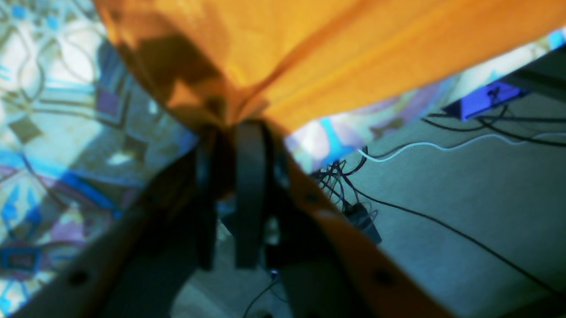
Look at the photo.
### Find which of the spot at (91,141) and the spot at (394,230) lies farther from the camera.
The spot at (394,230) is deeper.

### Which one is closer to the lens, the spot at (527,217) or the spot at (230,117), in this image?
The spot at (230,117) sits closer.

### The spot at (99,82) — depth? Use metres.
I'd say 0.099 m.

